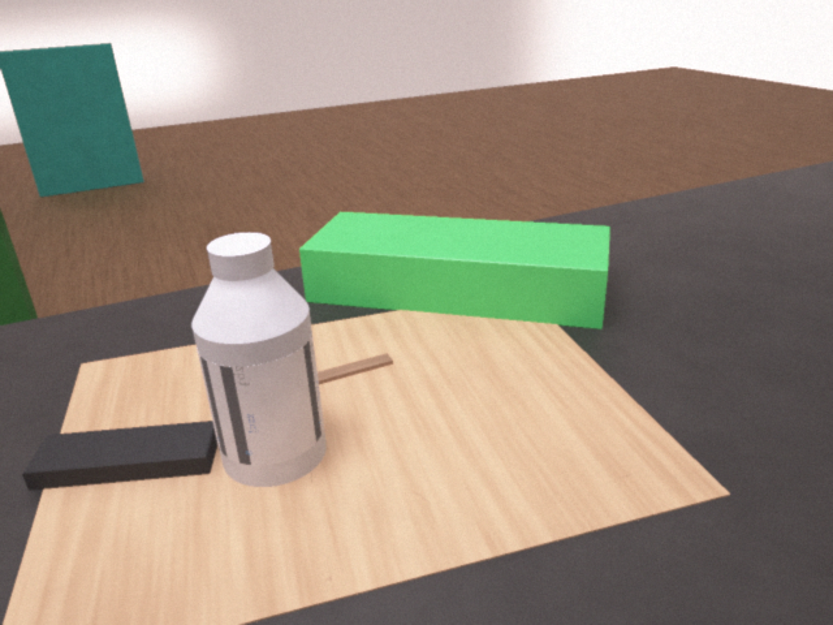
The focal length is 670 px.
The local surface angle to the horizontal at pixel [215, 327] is 57°.
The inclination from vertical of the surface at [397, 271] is 0°.
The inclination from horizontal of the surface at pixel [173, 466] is 89°.
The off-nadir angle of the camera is 62°.
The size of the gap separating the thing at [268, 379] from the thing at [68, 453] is 0.4 cm.
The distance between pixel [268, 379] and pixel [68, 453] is 13.3 cm.
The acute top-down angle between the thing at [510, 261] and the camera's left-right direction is 15°.
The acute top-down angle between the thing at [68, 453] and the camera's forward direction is 86°.
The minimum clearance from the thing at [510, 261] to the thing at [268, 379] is 15.4 cm.
